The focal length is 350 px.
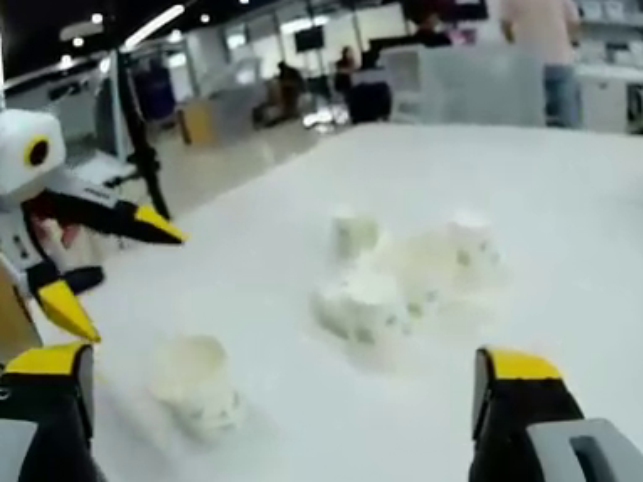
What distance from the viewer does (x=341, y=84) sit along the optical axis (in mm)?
4881

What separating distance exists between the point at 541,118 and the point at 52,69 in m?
6.345

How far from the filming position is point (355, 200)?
2.243 ft

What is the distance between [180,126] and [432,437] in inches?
227.31

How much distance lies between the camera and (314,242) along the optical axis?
1.878 feet

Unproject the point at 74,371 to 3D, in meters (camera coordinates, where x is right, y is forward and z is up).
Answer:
(-0.068, 0.080, -0.041)

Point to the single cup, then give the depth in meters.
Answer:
(195, 385), 0.232 meters

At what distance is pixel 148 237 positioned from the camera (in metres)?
0.251

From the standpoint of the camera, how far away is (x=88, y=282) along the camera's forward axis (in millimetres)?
532

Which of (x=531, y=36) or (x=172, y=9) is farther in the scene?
(x=172, y=9)

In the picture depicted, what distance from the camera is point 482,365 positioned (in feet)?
0.333

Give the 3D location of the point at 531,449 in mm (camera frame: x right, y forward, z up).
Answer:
(46, 57, -46)

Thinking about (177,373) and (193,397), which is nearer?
(193,397)

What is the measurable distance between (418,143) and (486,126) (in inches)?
10.87

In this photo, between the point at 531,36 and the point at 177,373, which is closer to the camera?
the point at 177,373

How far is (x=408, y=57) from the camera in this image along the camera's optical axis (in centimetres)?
196.1

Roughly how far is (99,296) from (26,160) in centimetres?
38.8

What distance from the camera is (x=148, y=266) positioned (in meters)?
0.583
